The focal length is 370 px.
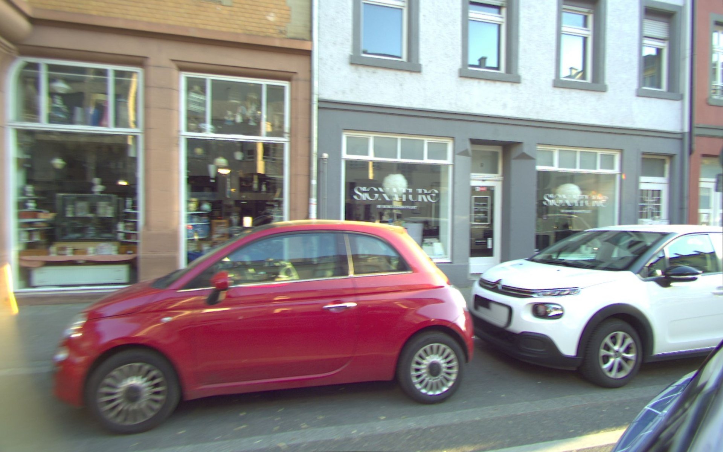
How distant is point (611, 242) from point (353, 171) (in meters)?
8.55

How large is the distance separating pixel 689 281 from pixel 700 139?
8125 millimetres

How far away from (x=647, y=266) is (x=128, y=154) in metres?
7.55

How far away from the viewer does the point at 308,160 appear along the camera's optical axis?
7.05 m

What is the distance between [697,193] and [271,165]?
10360 mm

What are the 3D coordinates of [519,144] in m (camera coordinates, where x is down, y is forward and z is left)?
(-1.64, 8.21, -3.59)

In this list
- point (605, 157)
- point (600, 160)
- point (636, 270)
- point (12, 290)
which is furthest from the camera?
point (605, 157)

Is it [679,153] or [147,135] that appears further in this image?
[679,153]

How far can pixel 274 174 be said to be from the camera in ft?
25.2

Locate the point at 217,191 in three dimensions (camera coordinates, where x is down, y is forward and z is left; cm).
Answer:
(-153, 1985, 738)

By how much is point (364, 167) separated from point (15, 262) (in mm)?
8881

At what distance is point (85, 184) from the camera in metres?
14.3

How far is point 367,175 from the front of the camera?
42.1 feet

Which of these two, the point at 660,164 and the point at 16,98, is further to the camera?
the point at 660,164

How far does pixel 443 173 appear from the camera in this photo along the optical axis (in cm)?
826

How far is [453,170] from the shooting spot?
780cm

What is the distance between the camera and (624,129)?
344 inches

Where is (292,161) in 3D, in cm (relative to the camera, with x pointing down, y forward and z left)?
(-108, 699, 119)

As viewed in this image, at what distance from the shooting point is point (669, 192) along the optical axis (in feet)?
30.5

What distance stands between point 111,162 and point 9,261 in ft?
9.67

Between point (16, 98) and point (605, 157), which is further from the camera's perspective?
point (605, 157)

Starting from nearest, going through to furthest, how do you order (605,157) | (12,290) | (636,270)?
1. (636,270)
2. (12,290)
3. (605,157)

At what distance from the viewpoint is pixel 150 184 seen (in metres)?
6.39
